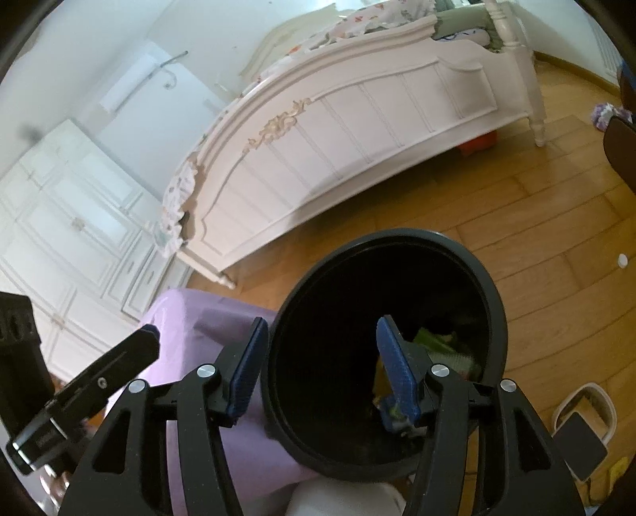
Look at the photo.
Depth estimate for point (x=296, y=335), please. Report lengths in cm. 33.1 centimetres.
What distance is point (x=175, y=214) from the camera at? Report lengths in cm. 98.3 centimetres.
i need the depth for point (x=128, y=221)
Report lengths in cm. 200.0 centimetres.
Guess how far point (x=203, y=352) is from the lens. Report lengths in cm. 22.5 centimetres.
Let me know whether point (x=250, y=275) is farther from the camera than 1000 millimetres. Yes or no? Yes.
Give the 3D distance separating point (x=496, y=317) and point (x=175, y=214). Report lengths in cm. 118.4 centimetres.
